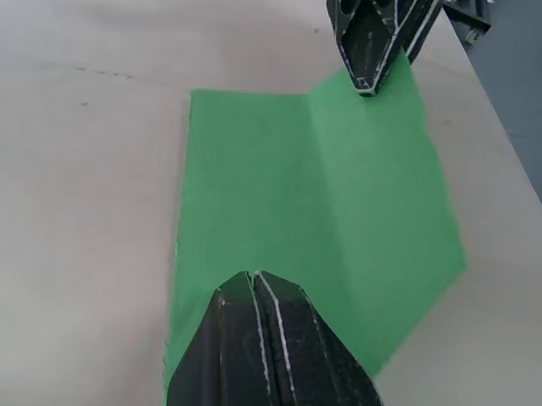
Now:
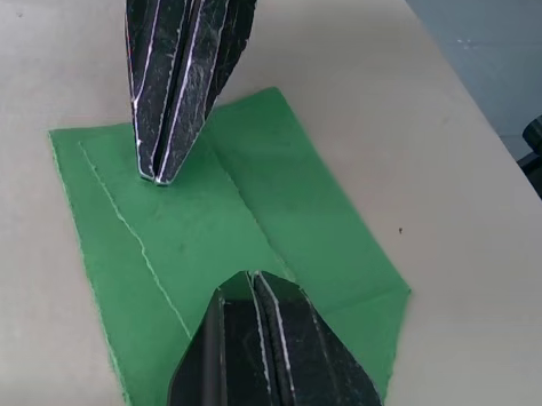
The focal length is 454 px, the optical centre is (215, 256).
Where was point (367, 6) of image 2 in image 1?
[446, 68]
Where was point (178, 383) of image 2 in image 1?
on the gripper
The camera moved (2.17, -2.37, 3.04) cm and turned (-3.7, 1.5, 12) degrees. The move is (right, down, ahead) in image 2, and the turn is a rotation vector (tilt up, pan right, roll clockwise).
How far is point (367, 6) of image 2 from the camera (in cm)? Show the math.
In image 1: (446, 68)
Lens distortion: small
With the camera's turn undone = (446, 68) rotated by (3.7, -1.5, -12) degrees = (391, -9)
Disparity in x = 391 - 367 = 24 px
Pixels from centre = 391 - 215 = 176 px
Depth = (focal length × move right - pixels from centre × move ahead) / disparity = (454 × 2.17 - 176 × 3.04) / 24 = (985.18 - 535.04) / 24 = 450.14 / 24 = 18.8 cm
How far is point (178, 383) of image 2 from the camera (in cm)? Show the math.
In image 1: it moves with the camera, so can't triangulate
Estimated depth ≈ 7.3 cm
